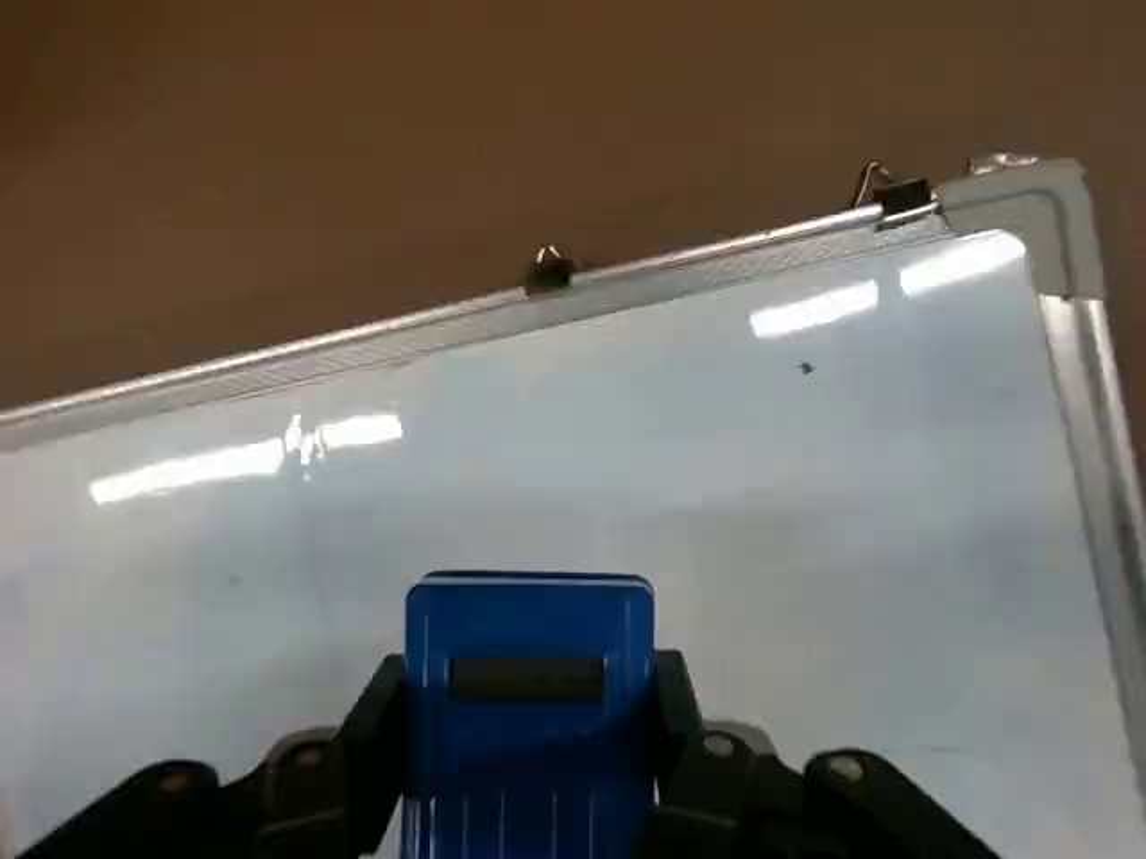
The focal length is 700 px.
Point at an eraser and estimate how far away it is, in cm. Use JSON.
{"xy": [530, 689], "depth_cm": 13.0}
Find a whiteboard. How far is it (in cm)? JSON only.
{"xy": [717, 448], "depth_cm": 23.8}
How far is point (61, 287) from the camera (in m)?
0.274
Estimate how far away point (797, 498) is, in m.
0.235
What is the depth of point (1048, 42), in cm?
23.1
